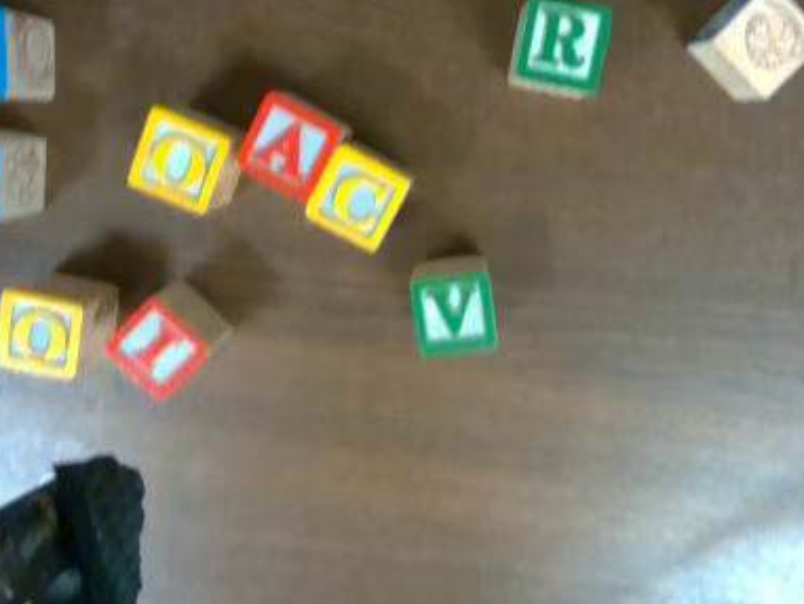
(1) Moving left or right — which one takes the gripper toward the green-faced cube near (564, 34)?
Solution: Right.
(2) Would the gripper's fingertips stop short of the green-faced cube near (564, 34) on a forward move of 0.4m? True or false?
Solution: False.
